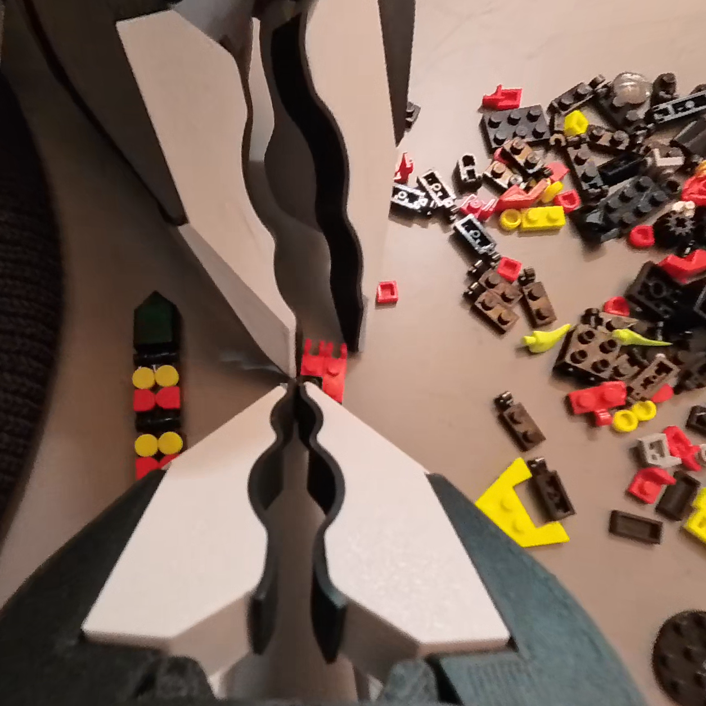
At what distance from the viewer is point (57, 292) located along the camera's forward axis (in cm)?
16.3

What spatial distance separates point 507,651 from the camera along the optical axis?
0.196 feet

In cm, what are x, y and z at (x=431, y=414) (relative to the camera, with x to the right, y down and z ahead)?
(2.8, 2.5, 17.0)

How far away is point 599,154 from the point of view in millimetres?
216

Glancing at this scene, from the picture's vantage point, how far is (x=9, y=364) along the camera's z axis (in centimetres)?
14.2

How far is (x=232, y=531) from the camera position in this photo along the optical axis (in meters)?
0.074

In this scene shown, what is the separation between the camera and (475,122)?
215mm

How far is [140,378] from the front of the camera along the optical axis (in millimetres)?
153

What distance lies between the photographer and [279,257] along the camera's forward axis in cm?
18.5

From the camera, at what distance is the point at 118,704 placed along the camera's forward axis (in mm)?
46
